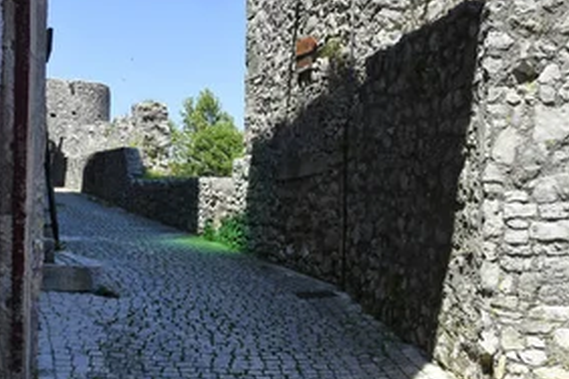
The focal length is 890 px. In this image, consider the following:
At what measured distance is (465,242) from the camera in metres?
6.36

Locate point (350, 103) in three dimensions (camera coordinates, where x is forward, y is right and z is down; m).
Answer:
(9.35, 0.69, -0.90)

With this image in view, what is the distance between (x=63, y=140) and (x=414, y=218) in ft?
82.6

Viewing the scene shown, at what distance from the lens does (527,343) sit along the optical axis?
577 cm

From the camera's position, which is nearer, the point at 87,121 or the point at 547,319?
the point at 547,319

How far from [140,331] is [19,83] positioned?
3.17 metres

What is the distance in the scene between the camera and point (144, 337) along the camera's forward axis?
7.27 m

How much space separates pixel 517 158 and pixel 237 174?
7.85 meters

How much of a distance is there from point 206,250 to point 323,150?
337 centimetres

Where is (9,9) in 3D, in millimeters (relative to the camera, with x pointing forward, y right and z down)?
(4711, -1360, -900)

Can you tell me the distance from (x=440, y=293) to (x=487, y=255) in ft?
3.02

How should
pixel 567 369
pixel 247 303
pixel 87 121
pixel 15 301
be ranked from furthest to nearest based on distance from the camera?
pixel 87 121 → pixel 247 303 → pixel 567 369 → pixel 15 301

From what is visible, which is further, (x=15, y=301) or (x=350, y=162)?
(x=350, y=162)

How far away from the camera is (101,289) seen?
9005 millimetres

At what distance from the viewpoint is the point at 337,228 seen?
9.51 m

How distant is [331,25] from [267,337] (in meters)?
4.09

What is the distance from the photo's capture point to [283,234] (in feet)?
36.9

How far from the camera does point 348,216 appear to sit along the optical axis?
30.4ft

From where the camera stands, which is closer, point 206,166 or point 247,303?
point 247,303

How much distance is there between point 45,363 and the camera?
20.7ft

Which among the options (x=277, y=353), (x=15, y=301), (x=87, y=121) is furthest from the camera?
(x=87, y=121)

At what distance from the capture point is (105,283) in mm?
9227

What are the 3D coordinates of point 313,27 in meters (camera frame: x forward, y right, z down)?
(10.65, 0.36, -1.92)
